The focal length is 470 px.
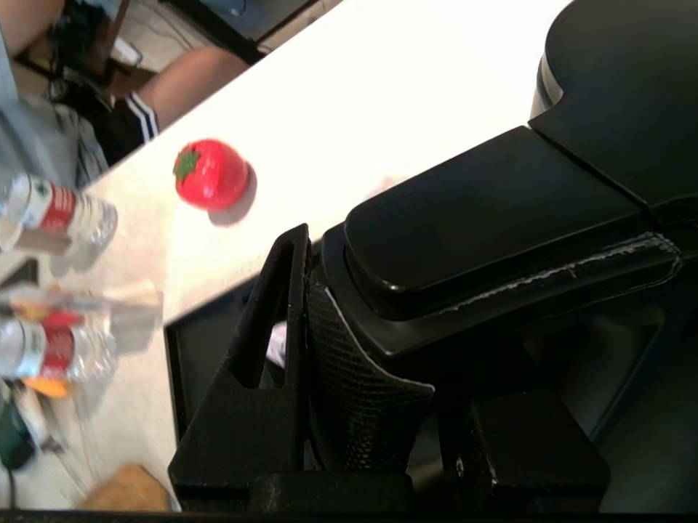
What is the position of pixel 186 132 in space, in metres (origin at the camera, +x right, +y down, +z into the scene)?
(-0.211, -0.167, 0.600)

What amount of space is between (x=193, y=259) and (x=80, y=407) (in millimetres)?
271

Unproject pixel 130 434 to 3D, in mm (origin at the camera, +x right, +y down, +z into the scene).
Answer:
(-259, 205, 539)

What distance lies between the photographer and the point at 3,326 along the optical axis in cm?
48.5

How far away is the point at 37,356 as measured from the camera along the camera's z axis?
50.3 centimetres

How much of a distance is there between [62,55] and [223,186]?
820 millimetres

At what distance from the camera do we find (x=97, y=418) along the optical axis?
0.581 metres

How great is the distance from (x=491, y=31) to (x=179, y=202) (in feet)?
1.296

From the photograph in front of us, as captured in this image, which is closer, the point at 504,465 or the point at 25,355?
the point at 504,465

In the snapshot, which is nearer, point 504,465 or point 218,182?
point 504,465

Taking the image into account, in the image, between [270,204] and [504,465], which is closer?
[504,465]

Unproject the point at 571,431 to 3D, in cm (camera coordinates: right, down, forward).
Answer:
(4.0, 3.1, 8.6)

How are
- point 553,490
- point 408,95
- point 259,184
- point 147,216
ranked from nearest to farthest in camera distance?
point 553,490 < point 408,95 < point 259,184 < point 147,216

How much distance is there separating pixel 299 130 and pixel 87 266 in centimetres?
39.8

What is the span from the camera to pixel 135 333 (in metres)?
0.574

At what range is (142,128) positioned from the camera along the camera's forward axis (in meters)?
1.028

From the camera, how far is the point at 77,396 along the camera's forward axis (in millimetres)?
614

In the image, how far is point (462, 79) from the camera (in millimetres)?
403

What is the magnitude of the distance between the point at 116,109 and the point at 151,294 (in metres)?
0.699

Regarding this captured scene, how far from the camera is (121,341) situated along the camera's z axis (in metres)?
0.586

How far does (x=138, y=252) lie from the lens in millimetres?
606

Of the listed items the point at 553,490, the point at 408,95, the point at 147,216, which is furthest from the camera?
the point at 147,216

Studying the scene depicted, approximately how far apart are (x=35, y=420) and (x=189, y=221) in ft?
1.156
